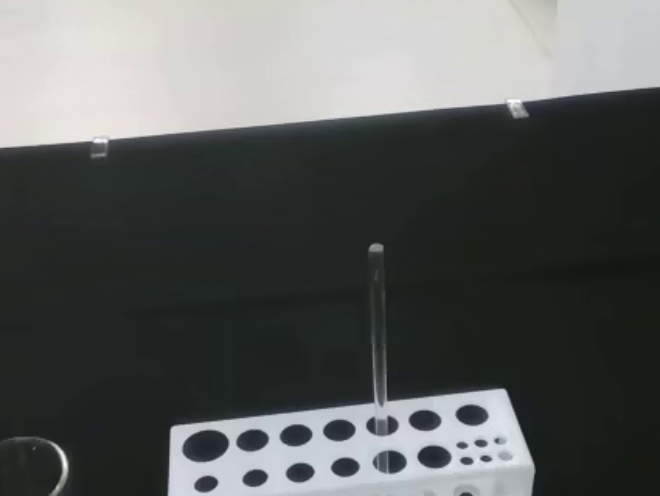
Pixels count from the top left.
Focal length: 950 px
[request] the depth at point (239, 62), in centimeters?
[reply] approximately 302.6 cm
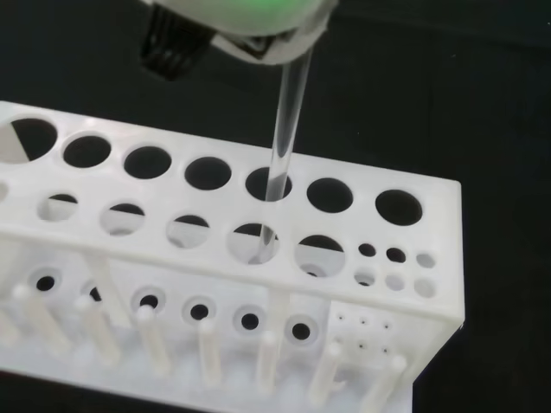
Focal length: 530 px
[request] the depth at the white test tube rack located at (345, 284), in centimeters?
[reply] approximately 21.1 cm
